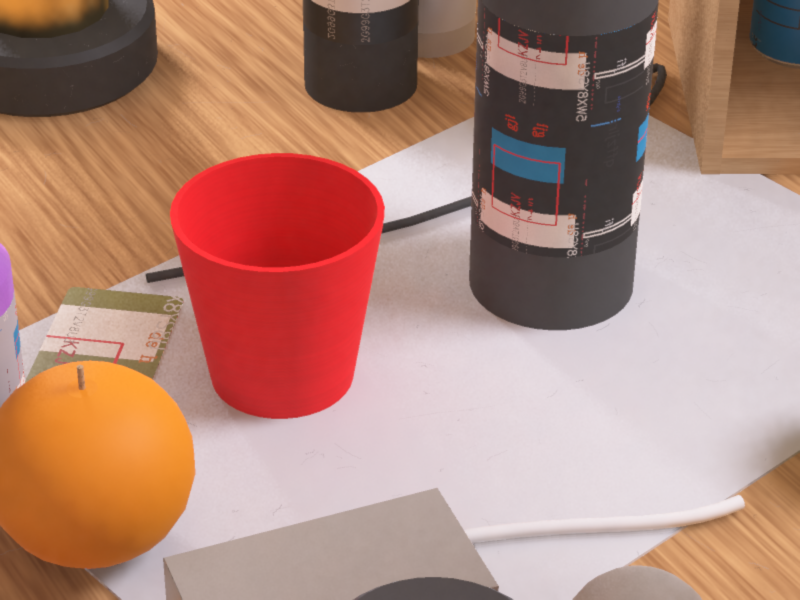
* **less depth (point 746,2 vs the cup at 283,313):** the cup at 283,313
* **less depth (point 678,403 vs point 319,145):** point 678,403
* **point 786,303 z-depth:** 99.3 cm
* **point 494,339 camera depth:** 96.9 cm
